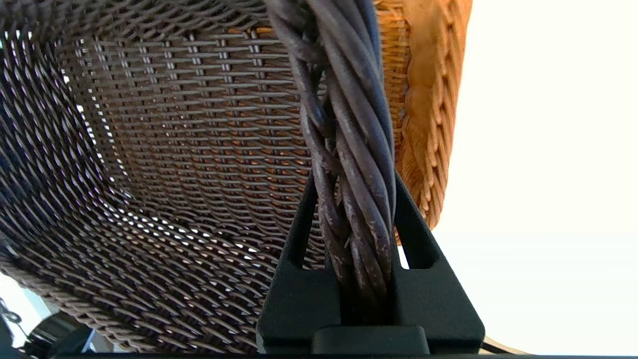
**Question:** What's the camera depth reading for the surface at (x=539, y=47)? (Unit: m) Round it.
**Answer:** Its depth is about 0.25m.

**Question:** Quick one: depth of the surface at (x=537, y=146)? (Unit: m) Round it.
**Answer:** About 0.27m from the camera.

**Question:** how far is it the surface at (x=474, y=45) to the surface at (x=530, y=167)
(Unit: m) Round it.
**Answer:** It comes to 0.12m.

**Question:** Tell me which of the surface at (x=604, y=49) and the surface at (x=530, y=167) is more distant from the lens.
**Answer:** The surface at (x=530, y=167) sits farther back.

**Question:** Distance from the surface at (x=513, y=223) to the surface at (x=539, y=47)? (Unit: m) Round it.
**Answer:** ~0.15m

